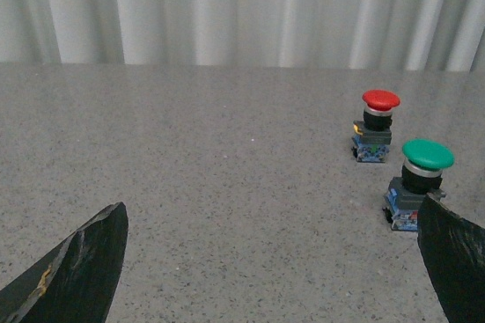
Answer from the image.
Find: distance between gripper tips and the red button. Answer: 29.9cm
